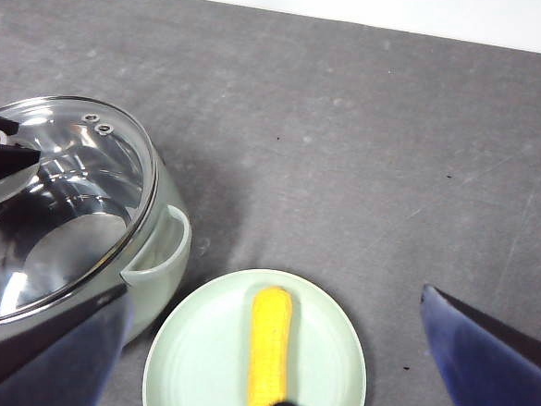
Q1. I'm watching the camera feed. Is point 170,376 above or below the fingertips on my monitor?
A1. below

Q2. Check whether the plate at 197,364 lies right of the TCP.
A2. no

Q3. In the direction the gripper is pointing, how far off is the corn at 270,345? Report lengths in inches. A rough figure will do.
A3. about 7 in

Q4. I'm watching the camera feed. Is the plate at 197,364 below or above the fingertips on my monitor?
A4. below

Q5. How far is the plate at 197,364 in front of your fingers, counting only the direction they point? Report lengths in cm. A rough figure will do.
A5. about 21 cm

